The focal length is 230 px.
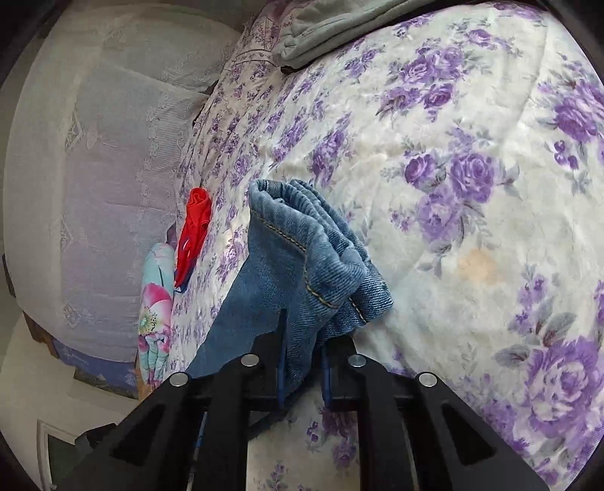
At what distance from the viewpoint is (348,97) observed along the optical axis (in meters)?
0.149

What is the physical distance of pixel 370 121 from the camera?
0.120 meters

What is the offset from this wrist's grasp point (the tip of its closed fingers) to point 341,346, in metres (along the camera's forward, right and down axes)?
(-0.043, 0.014, -0.002)

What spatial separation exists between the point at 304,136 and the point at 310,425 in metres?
0.220

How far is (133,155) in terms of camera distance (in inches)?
22.39

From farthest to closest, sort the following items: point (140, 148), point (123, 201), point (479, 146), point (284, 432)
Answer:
1. point (123, 201)
2. point (140, 148)
3. point (284, 432)
4. point (479, 146)

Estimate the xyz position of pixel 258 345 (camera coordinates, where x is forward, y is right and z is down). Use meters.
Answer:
(0.087, -0.018, 0.035)

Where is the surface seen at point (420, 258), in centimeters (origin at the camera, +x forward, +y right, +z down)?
(7.8, 4.3, 0.0)

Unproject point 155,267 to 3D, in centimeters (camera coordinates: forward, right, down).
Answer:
(71.0, -52.7, 3.4)

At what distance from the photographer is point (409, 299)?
0.257 ft

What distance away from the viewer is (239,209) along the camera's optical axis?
0.310 metres

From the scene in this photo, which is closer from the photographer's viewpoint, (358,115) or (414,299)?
(414,299)

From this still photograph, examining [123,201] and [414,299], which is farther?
[123,201]

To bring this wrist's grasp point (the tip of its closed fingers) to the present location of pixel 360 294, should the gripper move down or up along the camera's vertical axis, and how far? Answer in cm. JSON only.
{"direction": "up", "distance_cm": 2.3}

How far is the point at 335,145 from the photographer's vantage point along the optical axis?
14.5cm

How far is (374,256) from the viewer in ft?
0.321

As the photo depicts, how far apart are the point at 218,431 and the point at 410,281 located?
0.079m

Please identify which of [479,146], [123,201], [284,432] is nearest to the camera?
[479,146]

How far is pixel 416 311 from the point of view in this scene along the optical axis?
0.245ft

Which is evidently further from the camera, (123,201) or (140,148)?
(123,201)

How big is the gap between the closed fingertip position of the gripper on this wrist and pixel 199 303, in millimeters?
289

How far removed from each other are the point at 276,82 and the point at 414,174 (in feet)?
1.605

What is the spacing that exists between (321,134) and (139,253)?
94.5 centimetres

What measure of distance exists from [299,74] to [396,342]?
0.384 m

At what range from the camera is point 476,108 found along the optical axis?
0.062 meters

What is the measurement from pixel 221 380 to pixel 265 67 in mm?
620

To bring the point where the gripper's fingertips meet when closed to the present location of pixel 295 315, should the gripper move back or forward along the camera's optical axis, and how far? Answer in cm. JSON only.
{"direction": "back", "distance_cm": 4.1}
